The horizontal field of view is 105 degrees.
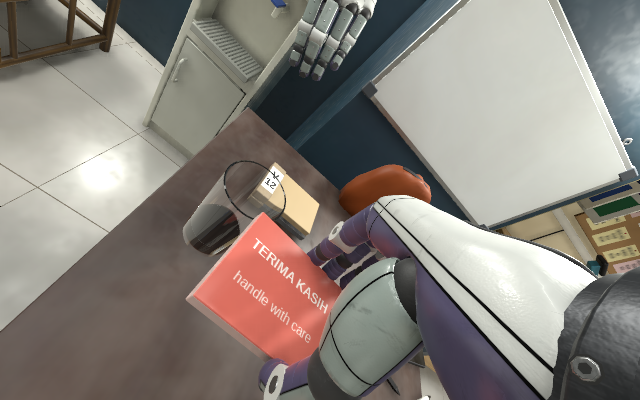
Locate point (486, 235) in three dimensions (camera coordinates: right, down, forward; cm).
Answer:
(4.7, 1.0, 7.0)

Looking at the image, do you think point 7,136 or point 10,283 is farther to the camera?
point 7,136

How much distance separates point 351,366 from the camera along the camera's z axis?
0.260 feet

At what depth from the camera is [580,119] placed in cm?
51.8

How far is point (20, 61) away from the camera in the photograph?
32.90 inches

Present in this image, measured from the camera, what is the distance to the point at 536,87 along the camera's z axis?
0.502 meters

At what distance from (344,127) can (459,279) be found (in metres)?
0.646

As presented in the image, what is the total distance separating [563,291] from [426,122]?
2.027ft

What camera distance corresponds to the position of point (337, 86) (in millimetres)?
1199

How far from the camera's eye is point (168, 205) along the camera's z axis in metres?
0.290

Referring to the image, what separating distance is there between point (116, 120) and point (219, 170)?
1018 millimetres

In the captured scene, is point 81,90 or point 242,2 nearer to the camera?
point 242,2

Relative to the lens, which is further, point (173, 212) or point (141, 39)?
point (141, 39)

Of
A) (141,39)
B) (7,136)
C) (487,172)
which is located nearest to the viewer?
(487,172)

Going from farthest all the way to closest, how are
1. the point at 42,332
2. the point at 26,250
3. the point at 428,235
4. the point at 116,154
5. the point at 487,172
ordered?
1. the point at 116,154
2. the point at 26,250
3. the point at 487,172
4. the point at 42,332
5. the point at 428,235

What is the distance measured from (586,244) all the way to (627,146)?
125.9cm

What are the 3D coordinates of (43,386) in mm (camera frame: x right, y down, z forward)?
(-194, 131, 174)

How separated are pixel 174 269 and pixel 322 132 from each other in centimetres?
52.8

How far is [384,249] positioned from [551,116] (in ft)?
2.160

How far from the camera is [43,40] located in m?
0.986

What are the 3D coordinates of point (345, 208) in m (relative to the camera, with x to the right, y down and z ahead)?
(0.056, 0.019, 0.543)

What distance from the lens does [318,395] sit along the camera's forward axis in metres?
0.086

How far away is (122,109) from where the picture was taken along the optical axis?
3.539 feet
